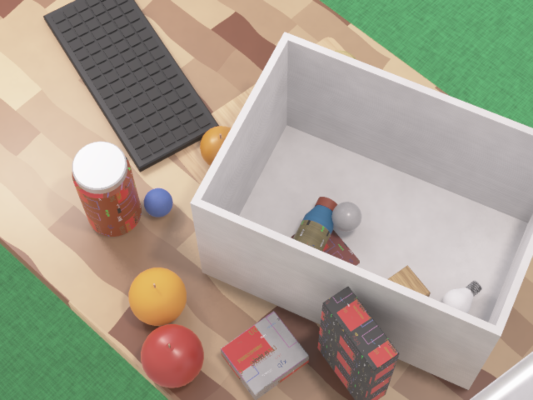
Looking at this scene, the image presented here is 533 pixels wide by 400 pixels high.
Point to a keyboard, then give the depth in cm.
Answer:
(132, 77), 156.2 cm

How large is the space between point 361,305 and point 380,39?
1.548 m

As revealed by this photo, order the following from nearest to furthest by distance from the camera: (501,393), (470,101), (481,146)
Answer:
1. (501,393)
2. (481,146)
3. (470,101)

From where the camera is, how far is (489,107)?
260.5 cm

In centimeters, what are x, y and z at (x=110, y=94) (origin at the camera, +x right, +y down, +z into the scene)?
(-22.4, -15.1, 155.1)

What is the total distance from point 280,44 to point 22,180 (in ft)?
1.411

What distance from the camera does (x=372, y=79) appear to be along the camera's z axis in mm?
1338

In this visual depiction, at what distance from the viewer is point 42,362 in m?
2.347

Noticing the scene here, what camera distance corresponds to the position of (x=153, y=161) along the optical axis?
1.510 meters

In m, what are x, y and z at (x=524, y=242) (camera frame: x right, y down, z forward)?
(0.319, 0.053, 1.339)

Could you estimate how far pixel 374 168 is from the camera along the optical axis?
4.960 feet

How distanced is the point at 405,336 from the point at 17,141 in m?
0.622

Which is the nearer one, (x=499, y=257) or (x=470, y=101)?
(x=499, y=257)

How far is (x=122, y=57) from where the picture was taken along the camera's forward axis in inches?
62.22

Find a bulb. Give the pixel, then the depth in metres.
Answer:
(462, 297), 1.392 metres

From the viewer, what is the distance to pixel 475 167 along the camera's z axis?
4.628 ft

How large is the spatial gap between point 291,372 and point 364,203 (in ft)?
0.856

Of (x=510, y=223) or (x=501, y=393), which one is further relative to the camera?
(x=510, y=223)

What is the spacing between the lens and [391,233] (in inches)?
57.85
